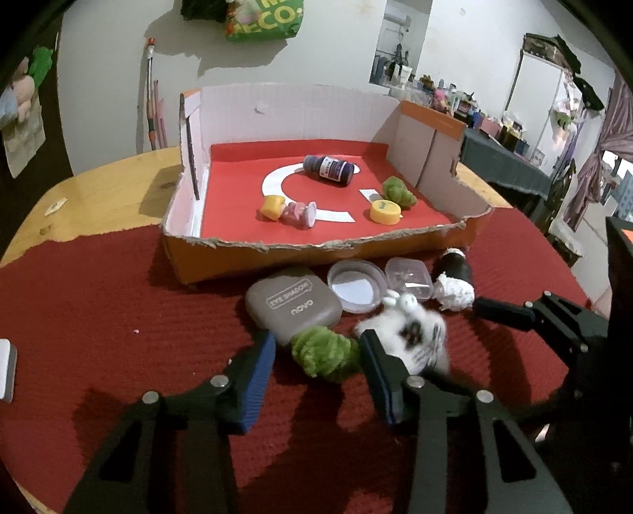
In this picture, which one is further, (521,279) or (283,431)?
(521,279)

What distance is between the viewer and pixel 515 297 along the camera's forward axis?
19.0 cm

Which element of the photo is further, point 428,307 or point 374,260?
point 374,260

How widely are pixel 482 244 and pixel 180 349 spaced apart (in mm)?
312

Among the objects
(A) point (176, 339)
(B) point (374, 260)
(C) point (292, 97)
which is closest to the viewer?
(A) point (176, 339)

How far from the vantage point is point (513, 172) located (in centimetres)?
87.5

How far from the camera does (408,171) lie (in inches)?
11.86

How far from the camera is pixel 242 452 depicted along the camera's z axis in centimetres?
9.3

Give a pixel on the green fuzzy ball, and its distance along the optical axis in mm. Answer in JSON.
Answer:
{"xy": [325, 354], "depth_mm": 107}

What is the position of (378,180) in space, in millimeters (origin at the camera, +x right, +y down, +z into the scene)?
(80, -121, 292)

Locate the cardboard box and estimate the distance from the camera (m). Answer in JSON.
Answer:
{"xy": [316, 257], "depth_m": 0.149}

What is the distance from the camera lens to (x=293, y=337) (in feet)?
0.402

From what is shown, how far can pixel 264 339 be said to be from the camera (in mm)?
108

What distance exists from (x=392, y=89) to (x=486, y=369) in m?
1.481

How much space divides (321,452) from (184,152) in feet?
0.782

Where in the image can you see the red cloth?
(99, 308)

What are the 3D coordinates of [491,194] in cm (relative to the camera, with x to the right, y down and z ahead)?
(36.0, -16.4, 38.7)

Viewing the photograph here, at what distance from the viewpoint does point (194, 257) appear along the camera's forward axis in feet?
0.429

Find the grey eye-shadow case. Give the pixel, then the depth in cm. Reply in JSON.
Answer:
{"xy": [292, 306], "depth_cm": 13.4}

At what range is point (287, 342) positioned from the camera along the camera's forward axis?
0.402 ft

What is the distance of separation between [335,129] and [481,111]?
1.737 m
